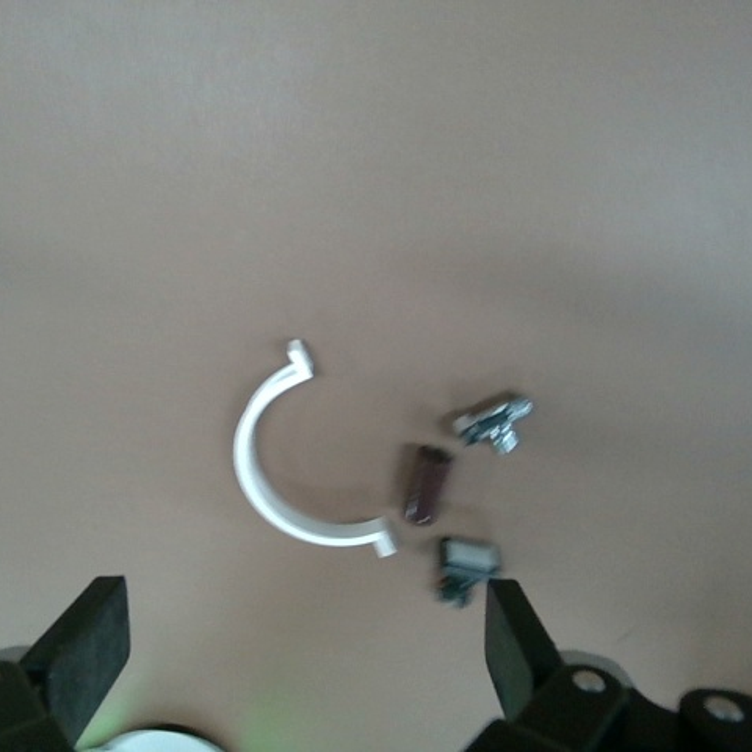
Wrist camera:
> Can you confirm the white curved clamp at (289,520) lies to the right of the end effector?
No
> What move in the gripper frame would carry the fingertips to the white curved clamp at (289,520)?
Left by 3.8cm, down by 8.6cm, forward by 34.7cm
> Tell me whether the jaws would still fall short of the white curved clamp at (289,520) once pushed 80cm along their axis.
No
